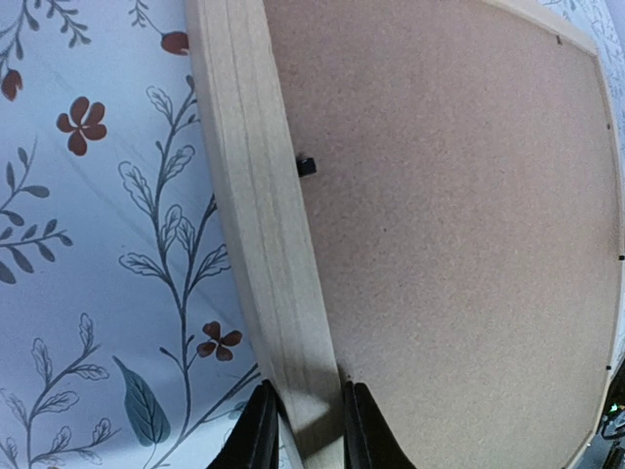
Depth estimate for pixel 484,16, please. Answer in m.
0.128 meters
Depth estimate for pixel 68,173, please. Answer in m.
0.079 meters
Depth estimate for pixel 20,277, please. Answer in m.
0.073 meters
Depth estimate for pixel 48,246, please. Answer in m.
0.077 meters
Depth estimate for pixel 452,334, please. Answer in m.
0.123 meters
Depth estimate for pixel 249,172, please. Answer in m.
0.082 meters
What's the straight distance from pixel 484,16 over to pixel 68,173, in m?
0.189 meters
